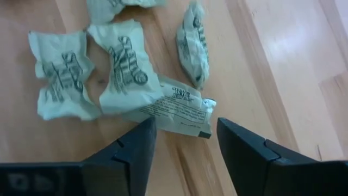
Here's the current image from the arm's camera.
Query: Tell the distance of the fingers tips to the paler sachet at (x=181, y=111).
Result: Looks like 1.3 cm.
